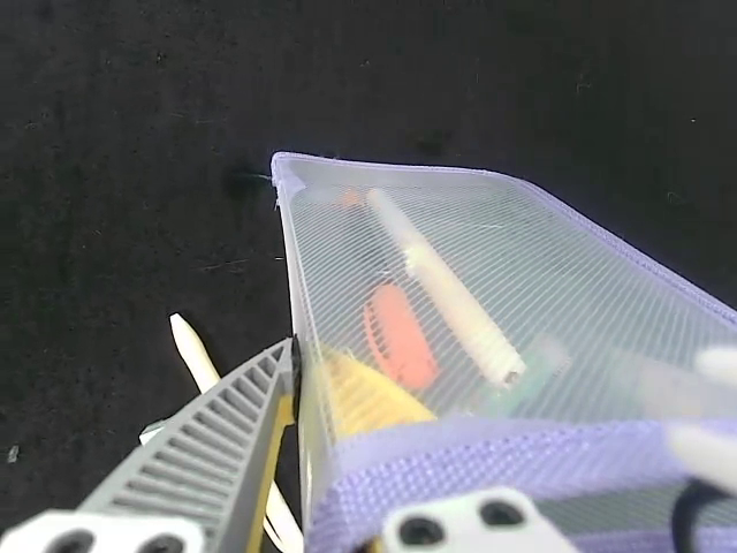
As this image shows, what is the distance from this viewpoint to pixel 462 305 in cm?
21.5

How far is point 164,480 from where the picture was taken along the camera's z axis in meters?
0.08

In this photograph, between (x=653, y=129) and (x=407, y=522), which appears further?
(x=653, y=129)

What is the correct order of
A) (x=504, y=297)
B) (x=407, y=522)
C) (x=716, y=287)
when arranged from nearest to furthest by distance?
(x=407, y=522)
(x=504, y=297)
(x=716, y=287)

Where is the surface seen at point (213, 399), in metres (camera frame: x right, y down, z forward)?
(-0.031, 0.025, 0.103)

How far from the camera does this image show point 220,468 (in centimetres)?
8.9

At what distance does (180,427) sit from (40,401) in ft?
0.76

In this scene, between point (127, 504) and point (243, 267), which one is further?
point (243, 267)

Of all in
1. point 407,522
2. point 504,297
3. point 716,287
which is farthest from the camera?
point 716,287

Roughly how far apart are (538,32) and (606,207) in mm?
112

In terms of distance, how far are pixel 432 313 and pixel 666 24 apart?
254 mm

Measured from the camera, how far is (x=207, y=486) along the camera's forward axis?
0.09 m

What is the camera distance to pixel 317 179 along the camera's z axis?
0.936 ft

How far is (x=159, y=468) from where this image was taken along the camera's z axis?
8.5 cm

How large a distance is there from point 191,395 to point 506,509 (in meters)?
0.23

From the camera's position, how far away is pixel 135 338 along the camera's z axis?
11.02 inches

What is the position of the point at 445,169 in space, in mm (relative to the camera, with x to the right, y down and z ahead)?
(44, -60, 297)

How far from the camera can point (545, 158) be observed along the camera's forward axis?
0.999 feet

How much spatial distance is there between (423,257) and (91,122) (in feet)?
0.66

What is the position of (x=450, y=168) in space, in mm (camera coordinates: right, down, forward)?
(48, -61, 299)

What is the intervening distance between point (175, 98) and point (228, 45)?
43 millimetres

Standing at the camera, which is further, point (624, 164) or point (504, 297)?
point (624, 164)

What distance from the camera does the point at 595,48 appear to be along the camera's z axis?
313mm
